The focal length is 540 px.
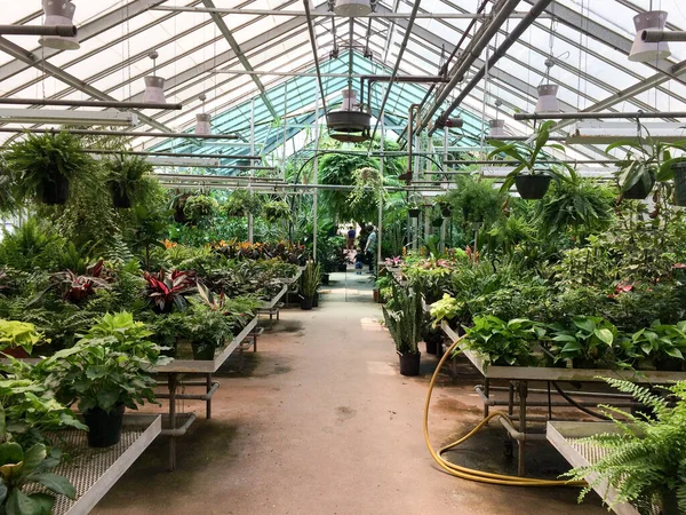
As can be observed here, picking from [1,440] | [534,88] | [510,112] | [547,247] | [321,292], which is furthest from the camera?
[321,292]

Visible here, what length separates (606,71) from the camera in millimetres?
6746

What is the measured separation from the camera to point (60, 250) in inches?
165

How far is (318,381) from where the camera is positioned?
17.2 ft

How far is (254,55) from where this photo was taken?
10.0 m

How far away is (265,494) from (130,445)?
1.05 metres

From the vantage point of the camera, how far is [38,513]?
1373 millimetres

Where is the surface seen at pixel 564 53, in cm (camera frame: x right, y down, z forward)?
(280, -258, 687)

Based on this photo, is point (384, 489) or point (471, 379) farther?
point (471, 379)

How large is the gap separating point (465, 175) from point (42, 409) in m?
5.51

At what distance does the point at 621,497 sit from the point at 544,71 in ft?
23.6

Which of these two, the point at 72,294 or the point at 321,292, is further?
the point at 321,292

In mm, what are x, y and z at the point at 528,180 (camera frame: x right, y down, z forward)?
(1150, -478, 3363)

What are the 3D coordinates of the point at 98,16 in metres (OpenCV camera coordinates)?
(-2.79, -2.75, 6.22)

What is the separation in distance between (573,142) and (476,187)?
1627 mm

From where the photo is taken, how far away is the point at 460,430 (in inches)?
157

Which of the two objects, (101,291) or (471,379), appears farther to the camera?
(471,379)

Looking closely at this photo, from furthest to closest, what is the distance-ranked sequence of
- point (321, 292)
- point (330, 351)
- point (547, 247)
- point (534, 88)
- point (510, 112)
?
point (321, 292)
point (510, 112)
point (534, 88)
point (330, 351)
point (547, 247)

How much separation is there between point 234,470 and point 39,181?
2304 mm

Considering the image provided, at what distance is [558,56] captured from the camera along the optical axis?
698 cm

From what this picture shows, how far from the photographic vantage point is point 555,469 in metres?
3.34

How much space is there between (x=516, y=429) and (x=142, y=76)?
23.6 ft

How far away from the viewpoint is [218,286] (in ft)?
15.7
